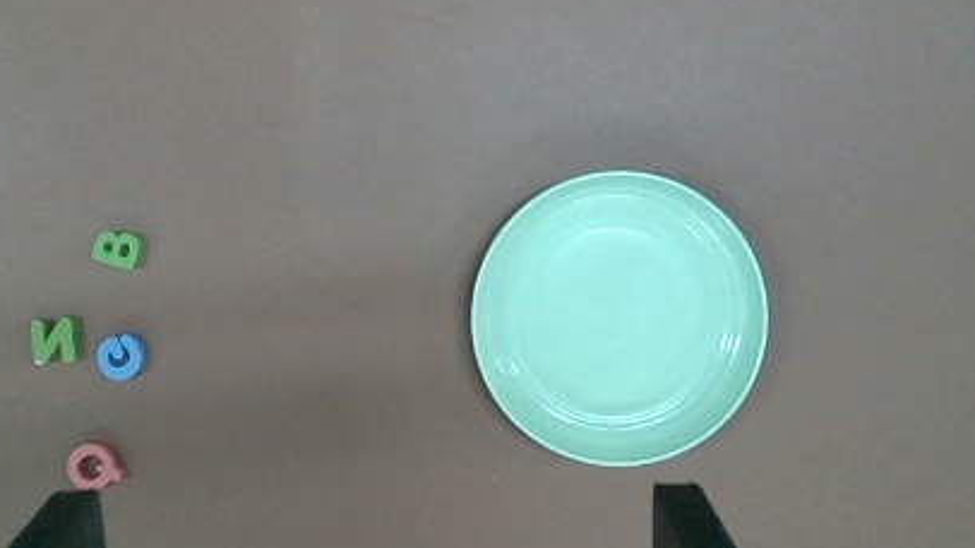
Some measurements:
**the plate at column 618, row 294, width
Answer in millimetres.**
Best guess: 199 millimetres.

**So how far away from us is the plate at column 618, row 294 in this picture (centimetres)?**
It's roughly 64.1 centimetres from the lens.

